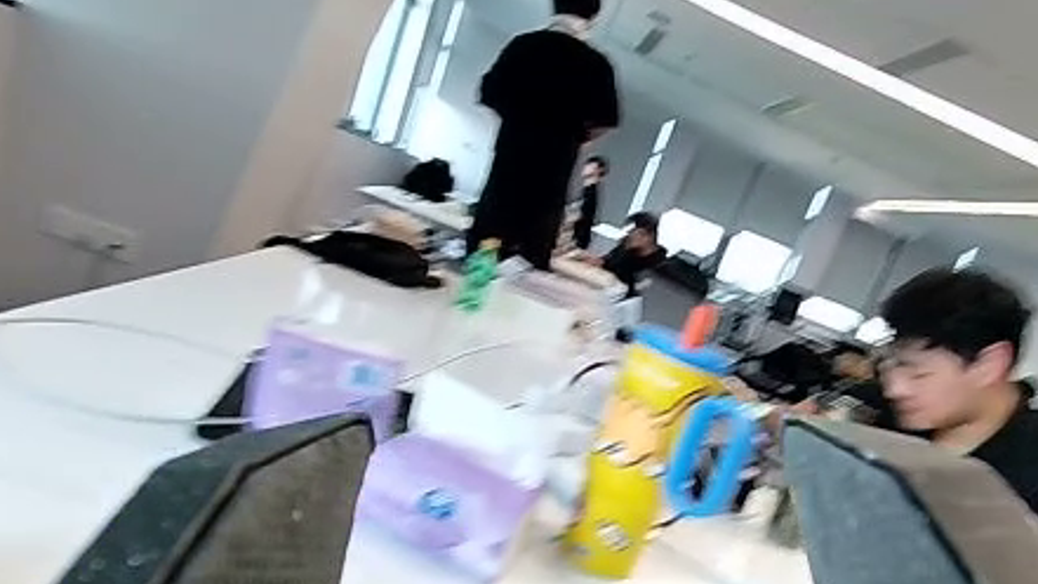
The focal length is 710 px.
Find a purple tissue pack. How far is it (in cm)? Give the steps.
Pixel: (304, 380)
Edges: (253, 374), (395, 395)
Apparent size = sqrt((395 - 253)^2 + (395 - 374)^2) = 144 px
Real size ≈ 10.1 cm
Distance = focal length * real size / apparent size = 710 * 10.1 / 144 = 49.8 cm
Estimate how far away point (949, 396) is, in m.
1.07
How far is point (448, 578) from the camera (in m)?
0.50
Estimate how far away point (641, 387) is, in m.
0.55
